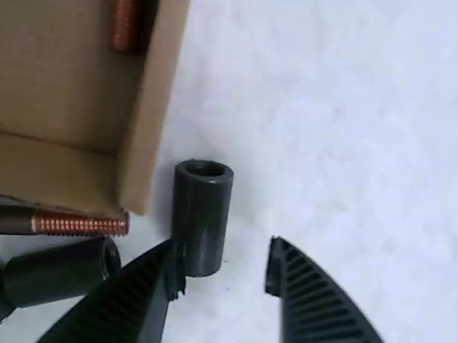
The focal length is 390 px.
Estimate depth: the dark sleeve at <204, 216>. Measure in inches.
4.8
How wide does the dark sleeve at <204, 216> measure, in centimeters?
1.7
